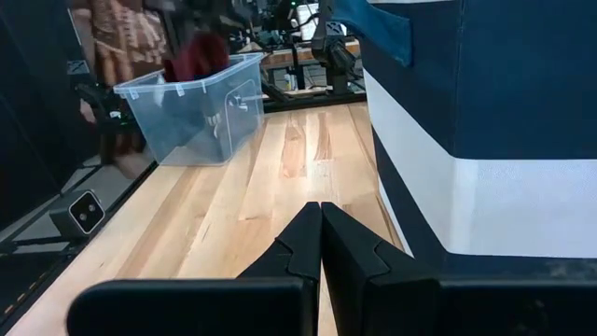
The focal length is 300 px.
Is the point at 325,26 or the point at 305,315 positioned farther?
the point at 325,26

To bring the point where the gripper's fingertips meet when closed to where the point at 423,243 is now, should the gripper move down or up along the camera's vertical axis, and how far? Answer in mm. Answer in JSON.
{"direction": "down", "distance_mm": 37}

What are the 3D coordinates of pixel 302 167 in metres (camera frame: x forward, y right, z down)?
(0.484, 0.008, -0.002)

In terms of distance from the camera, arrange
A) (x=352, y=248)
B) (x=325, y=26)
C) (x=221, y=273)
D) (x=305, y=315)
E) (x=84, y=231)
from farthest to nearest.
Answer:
1. (x=325, y=26)
2. (x=84, y=231)
3. (x=221, y=273)
4. (x=352, y=248)
5. (x=305, y=315)

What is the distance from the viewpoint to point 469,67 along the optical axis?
0.12 m

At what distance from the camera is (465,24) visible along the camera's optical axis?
108mm

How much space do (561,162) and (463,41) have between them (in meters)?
0.07

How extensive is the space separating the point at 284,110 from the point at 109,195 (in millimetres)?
438

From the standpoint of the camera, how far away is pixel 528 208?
0.14 meters

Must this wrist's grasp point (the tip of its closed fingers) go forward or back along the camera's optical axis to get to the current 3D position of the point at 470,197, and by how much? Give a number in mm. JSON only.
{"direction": "forward", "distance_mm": 38}

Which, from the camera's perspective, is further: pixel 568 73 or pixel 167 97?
pixel 167 97

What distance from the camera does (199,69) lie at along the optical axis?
0.53 metres

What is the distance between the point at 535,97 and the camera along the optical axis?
116 millimetres

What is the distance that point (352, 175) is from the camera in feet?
1.46

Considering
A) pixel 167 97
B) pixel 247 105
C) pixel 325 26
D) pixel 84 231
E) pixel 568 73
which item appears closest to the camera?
pixel 568 73

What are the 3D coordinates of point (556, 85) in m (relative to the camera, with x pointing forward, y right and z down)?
(0.112, 0.097, -0.031)

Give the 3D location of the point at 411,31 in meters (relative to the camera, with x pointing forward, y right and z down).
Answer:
(0.151, 0.058, -0.069)

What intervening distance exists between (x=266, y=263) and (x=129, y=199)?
1.568 ft

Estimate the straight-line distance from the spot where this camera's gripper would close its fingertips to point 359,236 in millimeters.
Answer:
33

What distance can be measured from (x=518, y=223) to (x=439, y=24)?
104mm

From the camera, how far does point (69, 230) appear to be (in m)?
0.37

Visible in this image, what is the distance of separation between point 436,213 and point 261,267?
148 millimetres

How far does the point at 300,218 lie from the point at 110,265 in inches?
13.38

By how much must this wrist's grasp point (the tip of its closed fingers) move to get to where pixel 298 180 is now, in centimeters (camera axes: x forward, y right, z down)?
(34.1, -1.0, -0.1)

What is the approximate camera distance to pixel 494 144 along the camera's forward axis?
0.13 m

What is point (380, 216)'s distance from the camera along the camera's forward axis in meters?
0.35

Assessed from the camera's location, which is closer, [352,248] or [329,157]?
[352,248]
